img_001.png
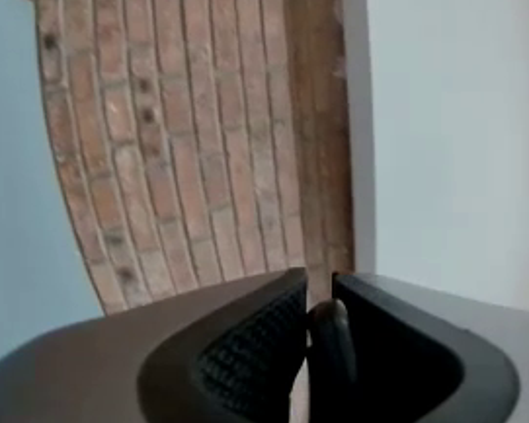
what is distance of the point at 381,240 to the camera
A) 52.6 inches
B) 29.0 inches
B
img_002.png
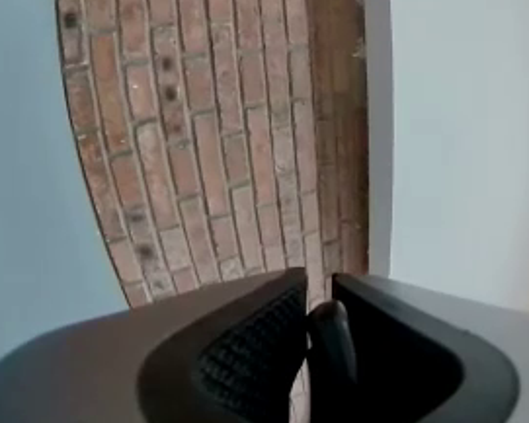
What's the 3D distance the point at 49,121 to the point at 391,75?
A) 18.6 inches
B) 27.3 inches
B
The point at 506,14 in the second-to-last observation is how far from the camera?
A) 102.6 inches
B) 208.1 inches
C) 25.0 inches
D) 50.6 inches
C
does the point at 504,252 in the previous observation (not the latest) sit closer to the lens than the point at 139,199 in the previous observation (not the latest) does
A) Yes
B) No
B
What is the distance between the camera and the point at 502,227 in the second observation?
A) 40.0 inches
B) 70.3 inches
A
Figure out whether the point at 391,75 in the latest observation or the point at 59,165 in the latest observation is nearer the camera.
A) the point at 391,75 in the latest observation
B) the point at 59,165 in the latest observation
B
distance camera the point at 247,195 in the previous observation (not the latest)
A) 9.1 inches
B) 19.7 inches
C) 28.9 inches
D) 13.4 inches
C
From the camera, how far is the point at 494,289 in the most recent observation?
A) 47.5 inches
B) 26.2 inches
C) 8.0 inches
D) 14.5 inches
A
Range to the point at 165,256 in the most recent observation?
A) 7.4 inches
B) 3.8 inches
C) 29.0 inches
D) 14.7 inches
C
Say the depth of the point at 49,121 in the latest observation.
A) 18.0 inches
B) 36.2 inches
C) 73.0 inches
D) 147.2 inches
A
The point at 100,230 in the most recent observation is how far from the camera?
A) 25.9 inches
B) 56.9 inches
A
